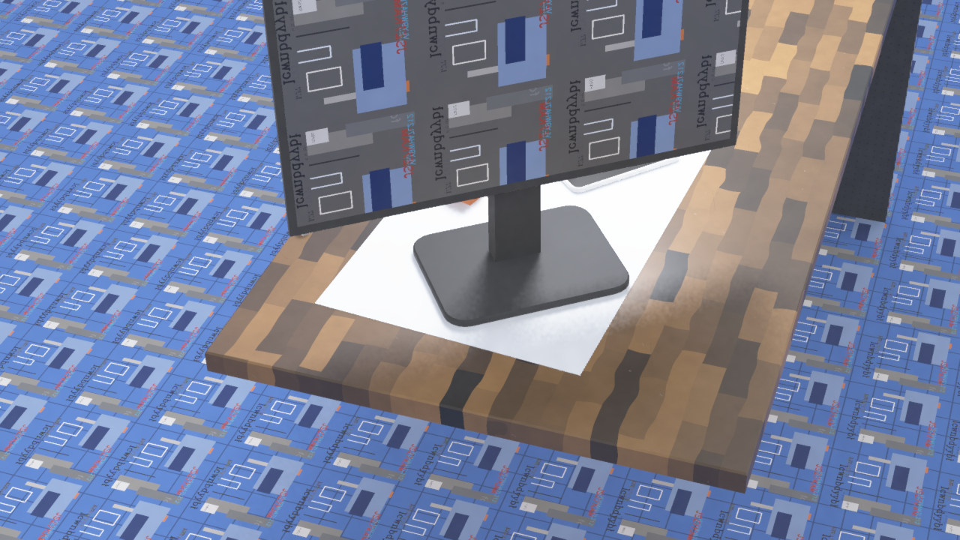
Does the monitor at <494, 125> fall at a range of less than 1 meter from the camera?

no

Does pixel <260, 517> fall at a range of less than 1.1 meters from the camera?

no

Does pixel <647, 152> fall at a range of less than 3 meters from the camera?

yes

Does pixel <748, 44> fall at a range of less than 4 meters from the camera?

yes

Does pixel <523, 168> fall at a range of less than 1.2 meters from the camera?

no

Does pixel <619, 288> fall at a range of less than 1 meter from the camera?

no

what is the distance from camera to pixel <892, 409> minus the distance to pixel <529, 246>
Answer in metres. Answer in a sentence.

The range offset of pixel <892, 409> beyond pixel <529, 246> is 0.93 meters.

